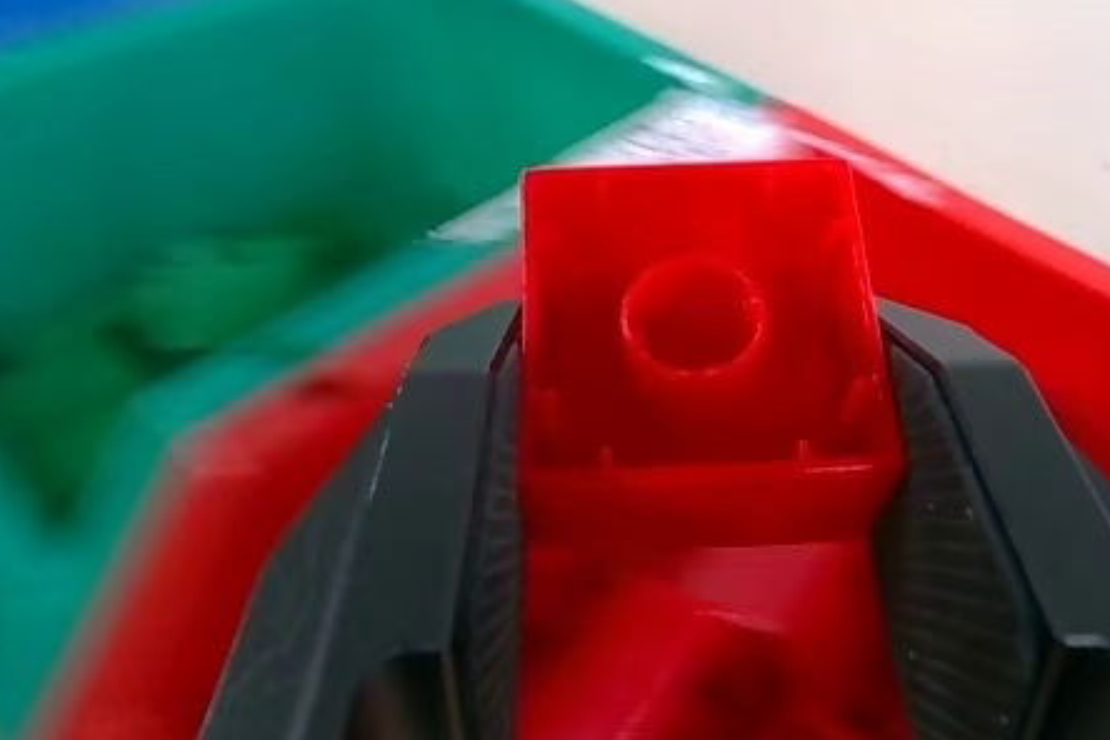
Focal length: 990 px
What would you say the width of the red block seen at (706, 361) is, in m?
Roughly 0.030 m.

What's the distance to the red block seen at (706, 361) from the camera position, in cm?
Around 8.6 cm.

